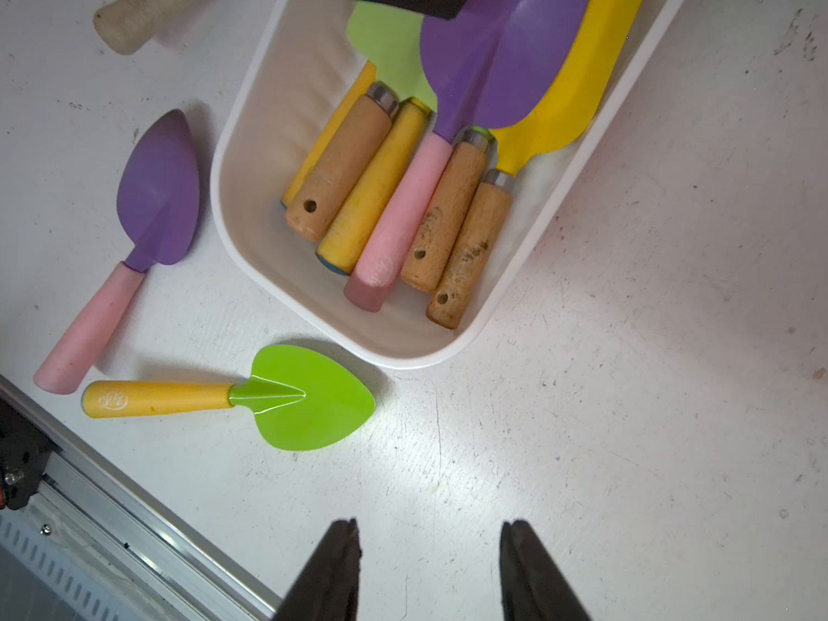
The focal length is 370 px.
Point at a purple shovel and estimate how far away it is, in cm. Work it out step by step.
Pixel: (158, 197)
Opposite edges: (80, 382), (189, 132)
Size in the image = sqrt((189 - 80)**2 + (382 - 132)**2) = 273 px
Actual size ~ 19.5 cm
Depth = focal length * actual size / size in the image = 370 * 19.5 / 273 = 26.4 cm
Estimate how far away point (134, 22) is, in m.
0.23
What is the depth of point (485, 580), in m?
0.26
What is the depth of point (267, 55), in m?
0.19
